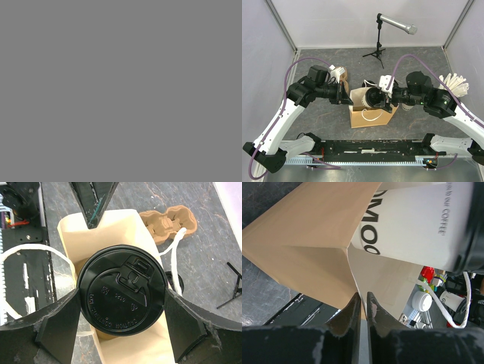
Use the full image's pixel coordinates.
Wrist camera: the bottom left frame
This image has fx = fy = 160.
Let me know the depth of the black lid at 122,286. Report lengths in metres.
0.149
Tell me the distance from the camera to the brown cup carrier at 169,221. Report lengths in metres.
0.513
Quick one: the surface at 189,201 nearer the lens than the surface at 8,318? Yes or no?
no
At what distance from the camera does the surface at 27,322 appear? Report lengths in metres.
0.075
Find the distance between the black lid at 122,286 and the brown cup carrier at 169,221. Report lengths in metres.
0.431
